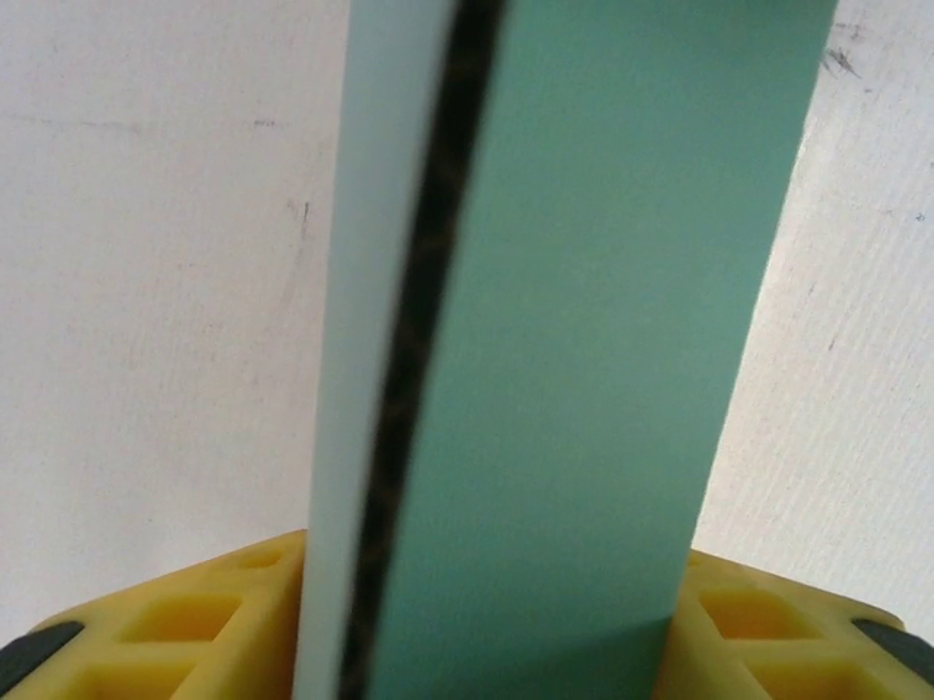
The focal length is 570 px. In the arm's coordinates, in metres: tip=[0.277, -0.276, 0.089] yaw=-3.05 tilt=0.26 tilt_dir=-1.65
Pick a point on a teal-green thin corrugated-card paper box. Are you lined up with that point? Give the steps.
Teal-green thin corrugated-card paper box: pixel (644, 120)
Where the gripper would land: (473, 562)
Error right in the picture ≈ 0.015 m
Error up in the picture ≈ 0.063 m
Picture right, in the arm's axes = (cos(yaw), sin(yaw)) = (cos(-3.05), sin(-3.05)) = (-0.996, -0.091)
Picture up, in the arm's axes = (-sin(yaw), cos(yaw)) = (0.091, -0.996)
Move = error right × picture right + error up × picture up = 0.015 × (-0.996, -0.091) + 0.063 × (0.091, -0.996) = (-0.009, -0.064) m
New position = tip + move = (0.277, -0.276) + (-0.009, -0.064) = (0.268, -0.340) m
Length of the move = √((-0.009)² + (-0.064)²) = 0.065 m
Lined up (within 0.02 m)? 0.065 ≥ 0.02, so no
